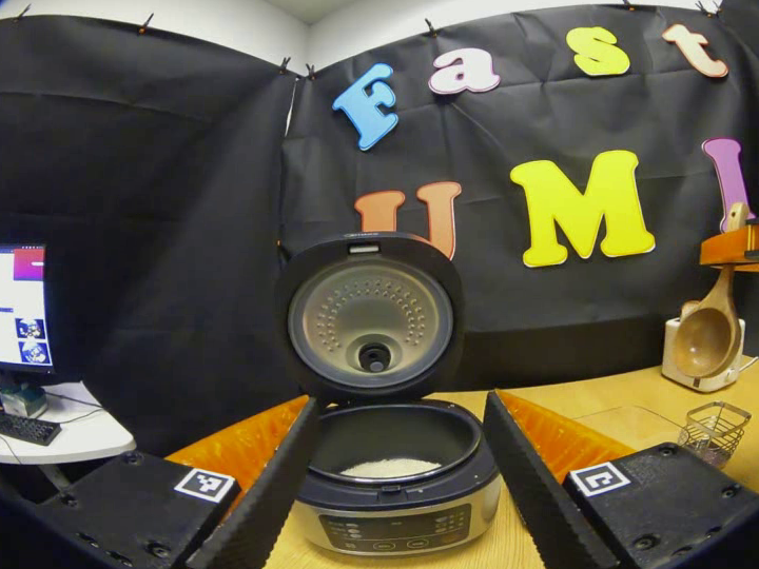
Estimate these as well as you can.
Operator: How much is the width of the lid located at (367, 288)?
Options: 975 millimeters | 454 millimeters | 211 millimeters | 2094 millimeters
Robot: 211 millimeters
